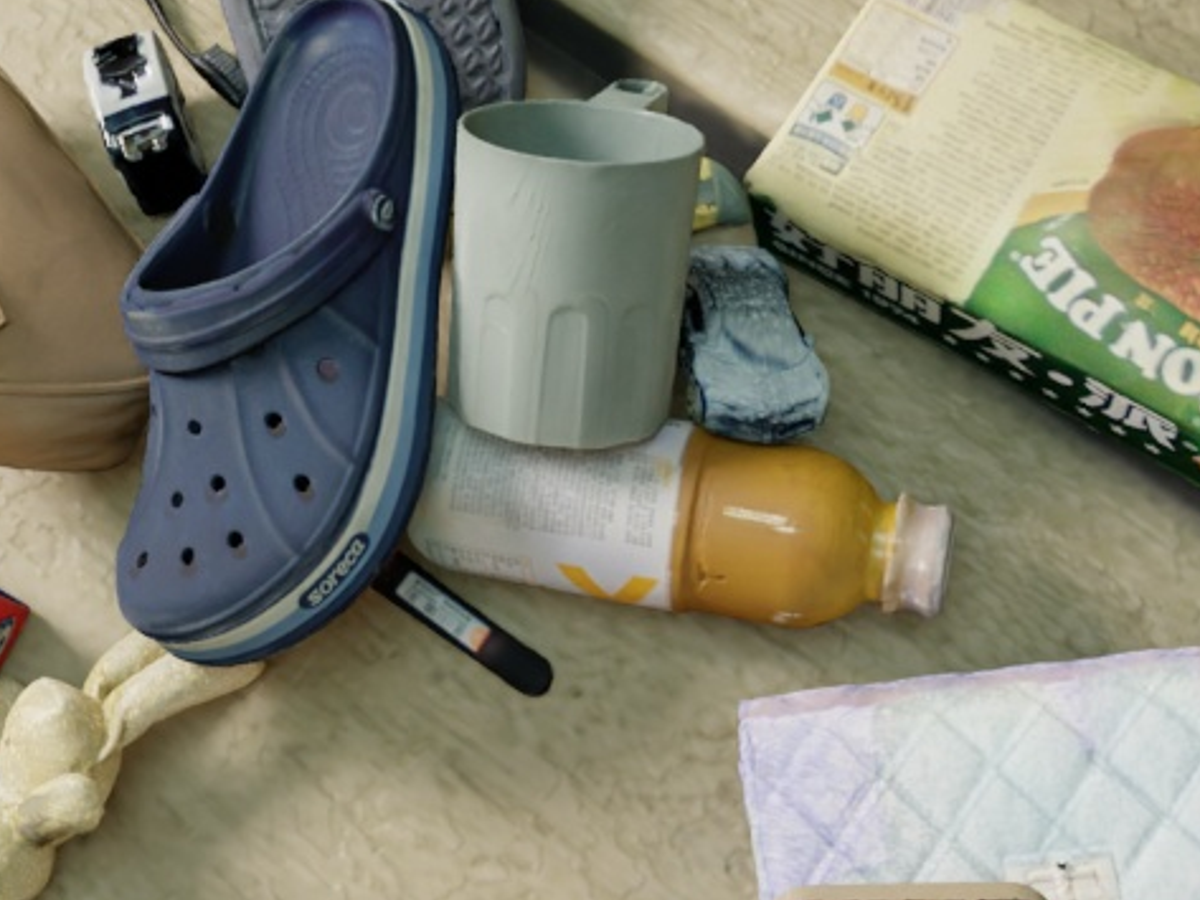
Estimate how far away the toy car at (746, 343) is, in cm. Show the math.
Edge pixels: (755, 245), (755, 443)
Actual size ≈ 7.1 cm
Apparent size = 443 - 245 = 198 px
Focal length ≈ 2330 px
Distance = focal length * actual size / apparent size = 2330 * 7.1 / 198 = 83.6 cm
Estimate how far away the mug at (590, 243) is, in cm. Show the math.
Edge pixels: (574, 98), (574, 450)
Actual size ≈ 12.5 cm
Apparent size = 450 - 98 = 352 px
Distance = focal length * actual size / apparent size = 2330 * 12.5 / 352 = 82.7 cm
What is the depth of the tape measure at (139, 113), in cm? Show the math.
Edge pixels: (115, 37), (167, 217)
Actual size ≈ 7.6 cm
Apparent size = sqrt((167 - 115)^2 + (217 - 37)^2) = 187 px
Distance = focal length * actual size / apparent size = 2330 * 7.6 / 187 = 94.7 cm
